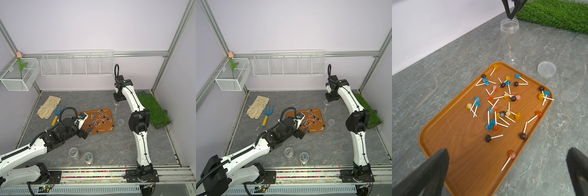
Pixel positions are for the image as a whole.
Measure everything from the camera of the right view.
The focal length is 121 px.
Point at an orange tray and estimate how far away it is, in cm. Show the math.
Pixel: (461, 139)
Edges: (445, 106), (520, 154)
Span in the image = √((520 - 445)² + (154 - 106)²) = 89 px
Real span ≈ 22.6 cm
Depth = focal length × real span / span in the image = 121 × 22.6 / 89 = 30.7 cm
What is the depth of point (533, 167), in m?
0.248
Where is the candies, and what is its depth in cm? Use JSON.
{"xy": [496, 108], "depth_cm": 31.4}
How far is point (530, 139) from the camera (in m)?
0.277
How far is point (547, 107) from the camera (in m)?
0.314
